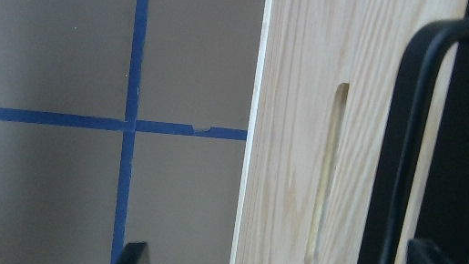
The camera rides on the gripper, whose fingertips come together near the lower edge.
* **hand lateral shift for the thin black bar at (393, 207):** Right 4 cm
